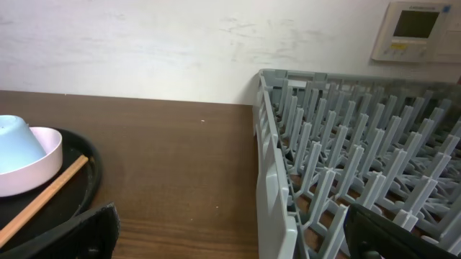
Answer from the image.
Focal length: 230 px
Which way should the bowl at [19, 180] slide to get farther from the centre of the photo, right or left?
A: right B: left
Answer: B
If something struck the light-blue cup on its left as seen in the photo, would the light-blue cup move toward the edge or the middle of the frame?
A: the middle B: the edge
Answer: A
